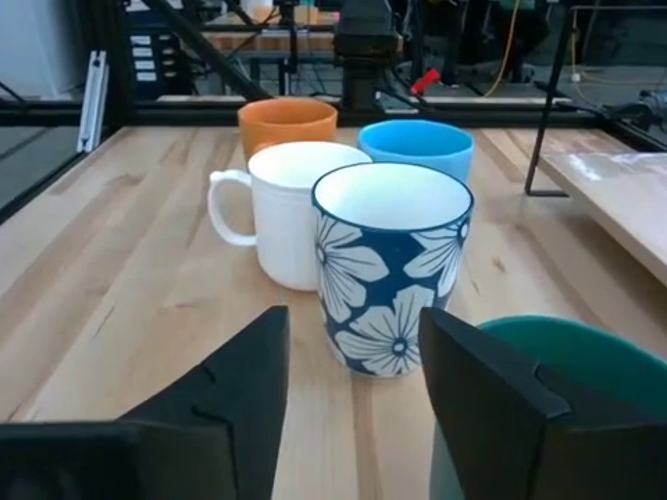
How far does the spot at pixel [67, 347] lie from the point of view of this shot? Roughly 283 mm
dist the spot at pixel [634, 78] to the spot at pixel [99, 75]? Roughly 4528 mm
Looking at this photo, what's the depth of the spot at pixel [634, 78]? Roughly 3869 mm
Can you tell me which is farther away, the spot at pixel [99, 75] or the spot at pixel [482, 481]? The spot at pixel [99, 75]
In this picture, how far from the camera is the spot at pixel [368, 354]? Roughly 252 mm
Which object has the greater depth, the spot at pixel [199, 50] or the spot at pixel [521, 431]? The spot at pixel [199, 50]
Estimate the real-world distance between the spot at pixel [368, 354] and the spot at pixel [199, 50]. Roughly 532 mm
